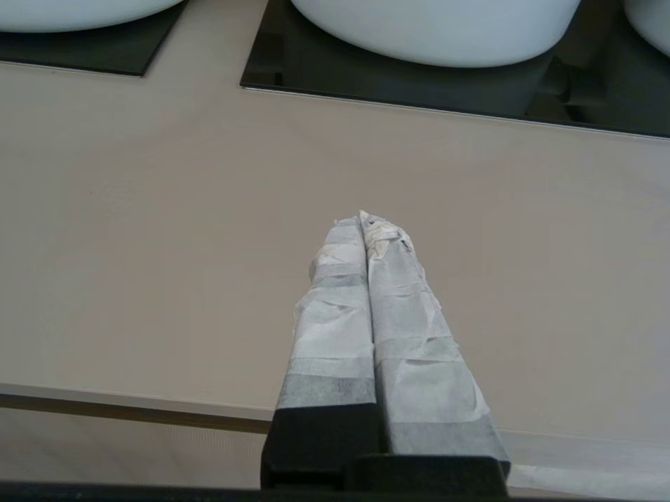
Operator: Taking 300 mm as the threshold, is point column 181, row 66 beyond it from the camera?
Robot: yes
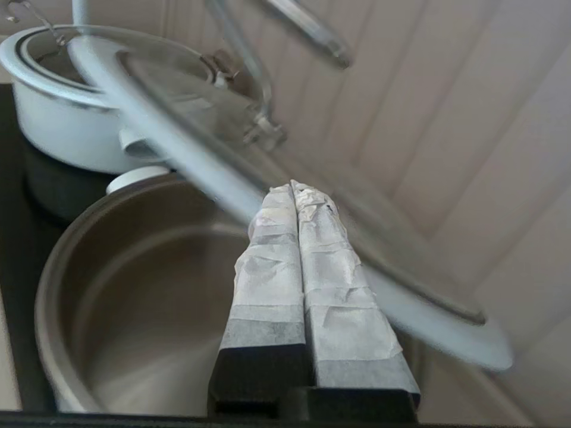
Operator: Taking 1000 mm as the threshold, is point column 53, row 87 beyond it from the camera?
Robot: no
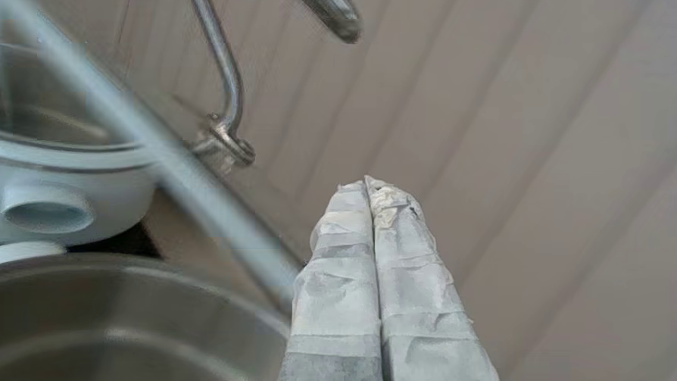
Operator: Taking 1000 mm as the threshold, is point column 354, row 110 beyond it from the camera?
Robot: no
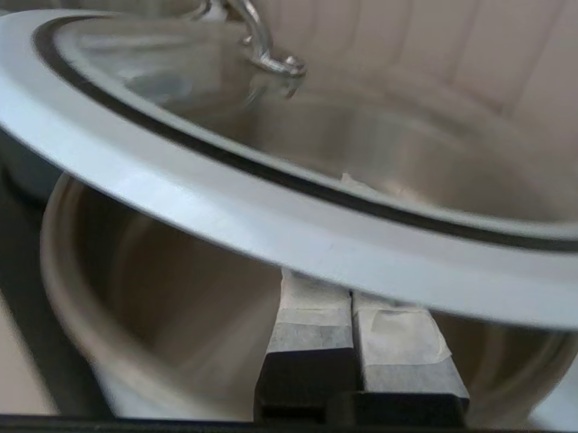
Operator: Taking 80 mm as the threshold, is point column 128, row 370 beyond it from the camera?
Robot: yes
